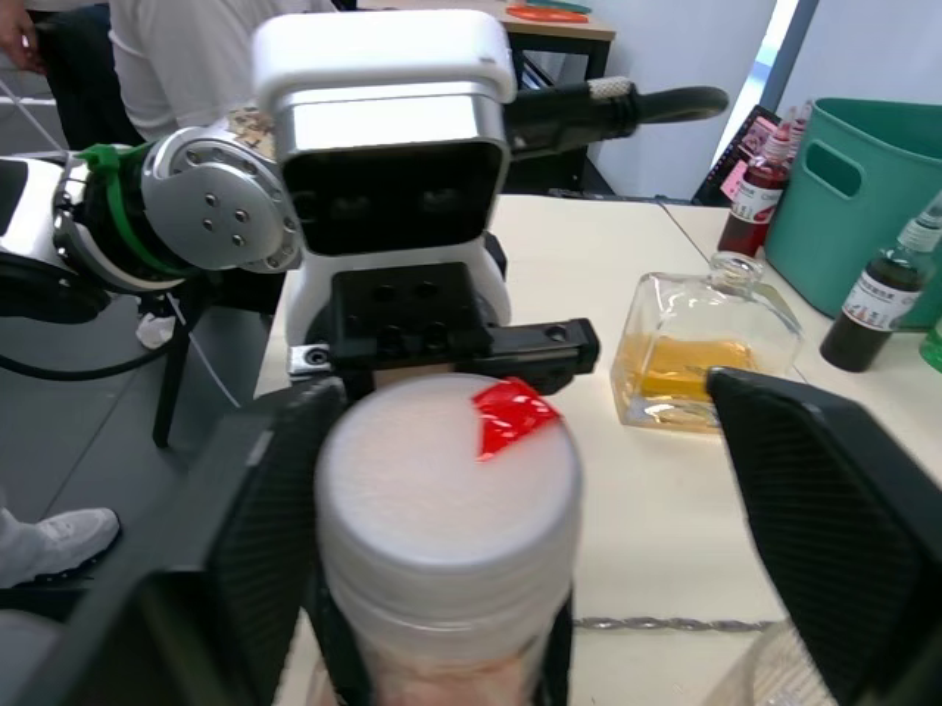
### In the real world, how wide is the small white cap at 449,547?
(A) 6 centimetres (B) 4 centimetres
B

